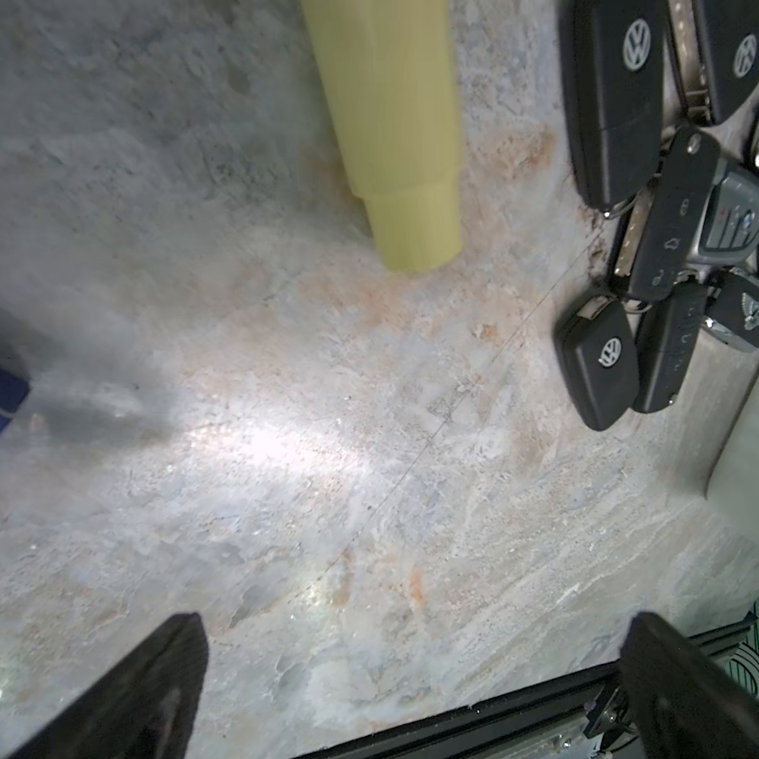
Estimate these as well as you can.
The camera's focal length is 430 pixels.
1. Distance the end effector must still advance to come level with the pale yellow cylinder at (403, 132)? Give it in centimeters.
4.9
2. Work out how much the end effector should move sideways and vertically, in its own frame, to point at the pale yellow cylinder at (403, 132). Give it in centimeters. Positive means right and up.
(-0.1, 9.3)
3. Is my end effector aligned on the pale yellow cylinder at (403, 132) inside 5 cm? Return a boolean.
false
